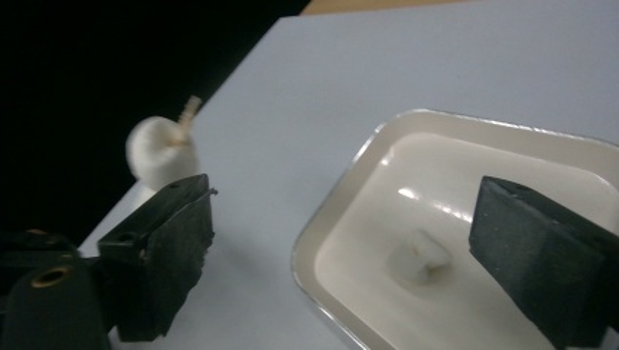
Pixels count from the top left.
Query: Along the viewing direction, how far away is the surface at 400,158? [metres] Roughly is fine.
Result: The camera is 0.24m from the surface at 400,158.
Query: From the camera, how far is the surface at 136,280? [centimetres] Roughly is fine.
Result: I'd say 6cm.
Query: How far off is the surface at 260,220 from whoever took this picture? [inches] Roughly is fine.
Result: Roughly 11in.
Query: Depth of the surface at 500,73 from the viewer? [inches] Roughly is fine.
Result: It's about 9in away.
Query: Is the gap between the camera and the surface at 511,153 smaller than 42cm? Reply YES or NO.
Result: YES
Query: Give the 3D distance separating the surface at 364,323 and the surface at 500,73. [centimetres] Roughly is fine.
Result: I'd say 20cm.
